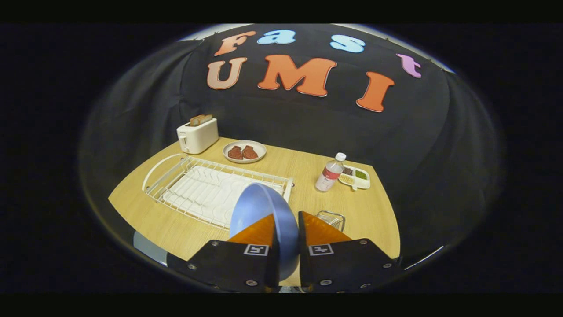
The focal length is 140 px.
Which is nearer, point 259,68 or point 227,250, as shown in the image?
point 227,250

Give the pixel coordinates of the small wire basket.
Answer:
(330, 219)

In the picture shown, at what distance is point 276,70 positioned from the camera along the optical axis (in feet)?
1.789

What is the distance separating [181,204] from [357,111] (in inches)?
34.12

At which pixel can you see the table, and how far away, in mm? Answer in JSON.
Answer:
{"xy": [175, 224], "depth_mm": 305}

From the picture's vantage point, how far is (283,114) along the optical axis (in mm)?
693

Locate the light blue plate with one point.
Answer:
(264, 211)

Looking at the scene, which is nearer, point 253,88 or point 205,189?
point 205,189

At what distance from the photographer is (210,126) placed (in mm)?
591

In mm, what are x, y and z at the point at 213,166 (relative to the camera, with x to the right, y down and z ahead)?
(-298, 11, 540)

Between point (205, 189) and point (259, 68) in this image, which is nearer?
point (205, 189)

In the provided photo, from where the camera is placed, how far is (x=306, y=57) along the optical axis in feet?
1.566

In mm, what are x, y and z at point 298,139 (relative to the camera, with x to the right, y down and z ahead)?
(70, -156, 773)

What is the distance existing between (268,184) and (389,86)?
2.573 ft

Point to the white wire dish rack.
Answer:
(206,187)

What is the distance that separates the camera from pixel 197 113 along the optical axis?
2.491 feet

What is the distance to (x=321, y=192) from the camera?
53.6 centimetres

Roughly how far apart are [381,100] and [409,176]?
0.684 metres

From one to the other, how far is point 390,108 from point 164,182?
3.632 feet

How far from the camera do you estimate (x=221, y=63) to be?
53.1cm

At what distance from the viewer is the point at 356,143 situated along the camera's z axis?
72.6 cm
